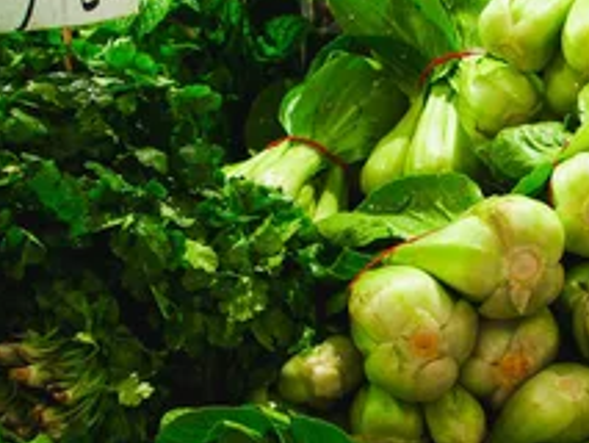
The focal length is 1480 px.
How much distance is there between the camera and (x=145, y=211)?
1890mm

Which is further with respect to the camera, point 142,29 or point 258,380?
point 142,29

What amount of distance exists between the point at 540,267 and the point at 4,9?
0.85 meters

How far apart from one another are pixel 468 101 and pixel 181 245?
1.62 ft

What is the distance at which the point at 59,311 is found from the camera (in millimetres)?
1841

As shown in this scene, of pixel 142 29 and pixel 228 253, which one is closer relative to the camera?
pixel 228 253

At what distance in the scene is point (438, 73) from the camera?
86.9 inches

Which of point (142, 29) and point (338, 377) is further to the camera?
point (142, 29)

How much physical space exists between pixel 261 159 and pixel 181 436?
1.95 ft

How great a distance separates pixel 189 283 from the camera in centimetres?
184

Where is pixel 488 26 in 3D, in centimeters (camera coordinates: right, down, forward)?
(28, -28, 209)

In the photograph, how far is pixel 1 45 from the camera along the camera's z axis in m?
2.13

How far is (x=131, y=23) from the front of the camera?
7.55 ft

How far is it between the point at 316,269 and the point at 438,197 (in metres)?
0.19

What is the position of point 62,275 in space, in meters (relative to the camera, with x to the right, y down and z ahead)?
(-0.29, 0.07, 1.87)

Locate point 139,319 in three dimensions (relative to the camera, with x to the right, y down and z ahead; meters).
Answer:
(-0.20, 0.13, 1.92)

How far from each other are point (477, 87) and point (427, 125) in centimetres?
11

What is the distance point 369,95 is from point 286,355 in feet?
1.77

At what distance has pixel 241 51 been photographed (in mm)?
2478

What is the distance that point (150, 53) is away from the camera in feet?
7.49

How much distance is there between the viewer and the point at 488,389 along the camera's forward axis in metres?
1.84
